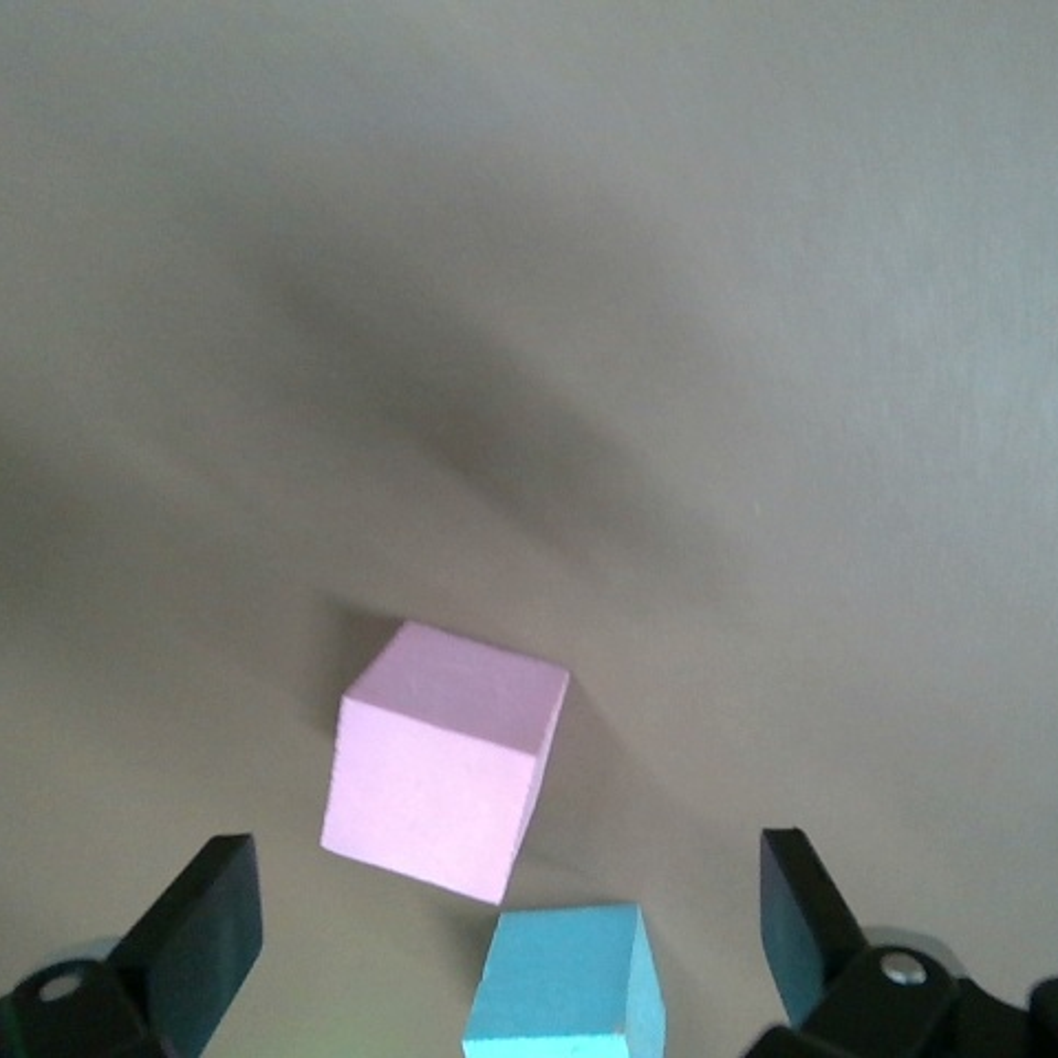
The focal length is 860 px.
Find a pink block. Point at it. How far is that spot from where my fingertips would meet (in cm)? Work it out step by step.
Where the fingertips would meet: at (511, 843), depth ≈ 16.4 cm
Pink block: at (446, 726), depth ≈ 25.4 cm
Forward = object depth - fingertip depth = 25.4 - 16.4 = 9.0 cm
Right of the fingertips ≈ -2.5 cm
Down from the fingertips ≈ -0.2 cm
Distance = sqrt(forward^2 + right^2 + down^2) = sqrt(9.0^2 + (-2.5)^2 + (-0.2)^2) = 9.3 cm
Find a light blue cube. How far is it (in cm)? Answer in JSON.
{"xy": [569, 990], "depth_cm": 30.1}
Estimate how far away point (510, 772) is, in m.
0.25
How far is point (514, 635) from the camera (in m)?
0.31
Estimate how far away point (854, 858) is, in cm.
31.5
